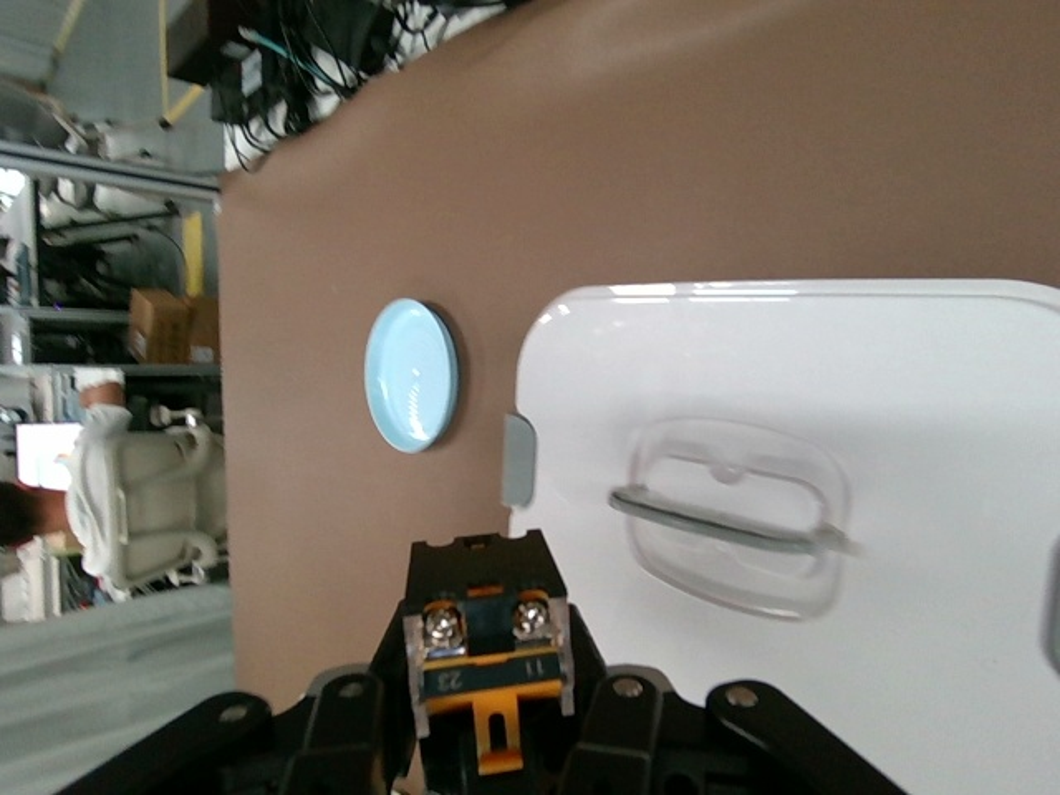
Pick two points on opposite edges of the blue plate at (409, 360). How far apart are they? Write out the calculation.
Real size: about 18.4 cm
Edges: (411, 300), (411, 451)
Size in the image = 451 - 300 = 151 px
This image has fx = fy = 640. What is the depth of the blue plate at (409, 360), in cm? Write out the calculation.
Depth = focal length * real size / size in the image = 640 * 18.4 / 151 = 78.0 cm
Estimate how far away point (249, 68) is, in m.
1.029
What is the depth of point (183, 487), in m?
1.835
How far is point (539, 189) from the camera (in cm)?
63.1
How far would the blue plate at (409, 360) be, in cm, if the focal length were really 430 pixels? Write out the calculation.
Depth = focal length * real size / size in the image = 430 * 18.4 / 151 = 52.4 cm
